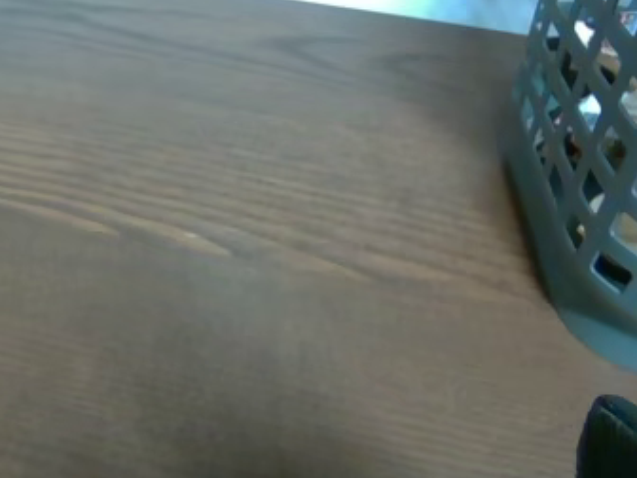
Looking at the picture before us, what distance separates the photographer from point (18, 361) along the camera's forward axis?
25.2 cm

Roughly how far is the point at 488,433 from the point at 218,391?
0.116 metres

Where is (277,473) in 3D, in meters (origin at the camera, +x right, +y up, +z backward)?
(-0.017, -0.091, -0.243)

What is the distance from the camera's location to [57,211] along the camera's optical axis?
0.323 meters

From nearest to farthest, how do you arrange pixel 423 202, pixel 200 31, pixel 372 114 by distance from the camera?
pixel 423 202
pixel 372 114
pixel 200 31

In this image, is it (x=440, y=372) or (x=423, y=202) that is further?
(x=423, y=202)

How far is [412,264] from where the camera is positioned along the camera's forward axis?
343 millimetres

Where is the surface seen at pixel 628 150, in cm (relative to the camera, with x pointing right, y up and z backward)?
(12.1, 3.5, -26.1)

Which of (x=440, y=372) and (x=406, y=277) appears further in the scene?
(x=406, y=277)

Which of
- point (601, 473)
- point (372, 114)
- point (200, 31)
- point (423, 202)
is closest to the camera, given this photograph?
point (601, 473)

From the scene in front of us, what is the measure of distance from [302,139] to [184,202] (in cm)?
10.3

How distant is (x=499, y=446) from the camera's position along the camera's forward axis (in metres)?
0.273

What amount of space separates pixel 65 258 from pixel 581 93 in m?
0.266

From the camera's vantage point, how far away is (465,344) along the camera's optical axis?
31.0 cm

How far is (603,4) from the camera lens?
290 millimetres

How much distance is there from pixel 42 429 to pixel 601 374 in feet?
0.834

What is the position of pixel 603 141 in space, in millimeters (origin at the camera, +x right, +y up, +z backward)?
(121, 42, -282)

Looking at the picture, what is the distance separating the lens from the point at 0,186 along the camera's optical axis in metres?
0.328

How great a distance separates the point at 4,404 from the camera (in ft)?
0.778

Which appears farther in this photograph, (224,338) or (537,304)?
(537,304)

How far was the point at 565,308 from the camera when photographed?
1.077 ft

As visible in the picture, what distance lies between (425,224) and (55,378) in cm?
22.1

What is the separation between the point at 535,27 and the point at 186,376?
30.5cm
